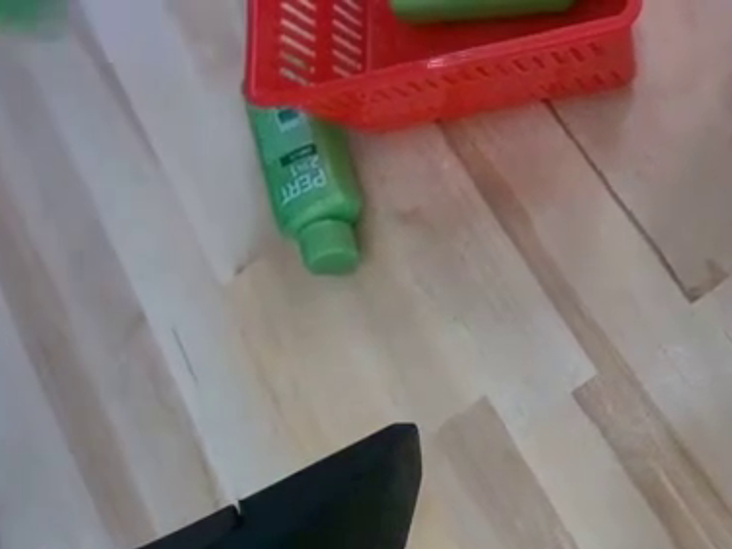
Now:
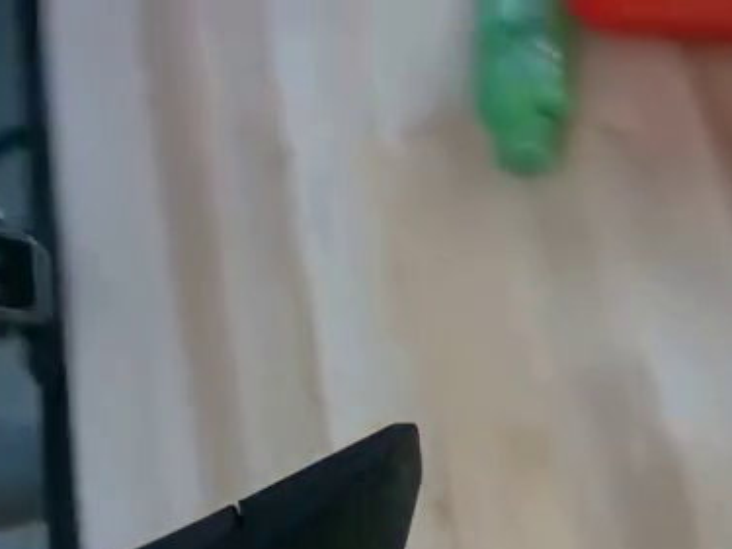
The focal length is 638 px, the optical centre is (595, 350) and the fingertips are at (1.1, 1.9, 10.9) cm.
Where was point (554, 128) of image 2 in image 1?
[349, 228]
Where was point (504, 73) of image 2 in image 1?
[291, 197]
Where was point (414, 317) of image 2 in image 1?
[288, 422]
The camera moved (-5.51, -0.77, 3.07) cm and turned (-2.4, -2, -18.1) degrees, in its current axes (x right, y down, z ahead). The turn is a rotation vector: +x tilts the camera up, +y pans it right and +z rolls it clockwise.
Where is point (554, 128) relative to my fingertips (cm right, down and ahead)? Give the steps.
In image 1: (349, 228)
Lens distortion: small
Without the rotation = (349, 228) rotated by (2.4, 2, 18.1) degrees = (425, 135)
Parallax in x = 425 - 554 = -129 px
Pixels from centre = 425 - 595 = -170 px
Depth = (focal length × move right - pixels from centre × move ahead) / parallax = (638 × (-5.51) - (-170) × 3.07) / (-129) = (-3515.38 - (-521.9)) / (-129) = -2993.48 / (-129) = 23.2 cm
Right of the camera = (x - centre x) × depth / focal length = (554 - 595) × 23.2 / 638 = -1.5 cm
Down from the camera = (y - centre y) × depth / focal length = (128 - 350) × 23.2 / 638 = -8.1 cm
Offset = (right, down, depth) - fingertips = (-1.5, -8.1, 23.2) - (1.1, 1.9, 10.9) = (-2.6, -10.0, 12.3) cm
If I closed now, would that point be between the fingertips? no
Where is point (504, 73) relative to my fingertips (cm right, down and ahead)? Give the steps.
In image 1: (291, 197)
Lens distortion: small
Without the rotation = (291, 197) rotated by (2.4, 2, 18.1) degrees = (380, 87)
Parallax in x = 380 - 504 = -124 px
Pixels from centre = 380 - 595 = -215 px
Depth = (focal length × move right - pixels from centre × move ahead) / parallax = (638 × (-5.51) - (-215) × 3.07) / (-124) = (-3515.38 - (-660.05)) / (-124) = -2855.33 / (-124) = 23.0 cm
Right of the camera = (x - centre x) × depth / focal length = (504 - 595) × 23.0 / 638 = -3.3 cm
Down from the camera = (y - centre y) × depth / focal length = (73 - 350) × 23.0 / 638 = -10.0 cm
Offset = (right, down, depth) - fingertips = (-3.3, -10.0, 23.0) - (1.1, 1.9, 10.9) = (-4.4, -11.9, 12.1) cm
If I closed now, would that point be between the fingertips? no
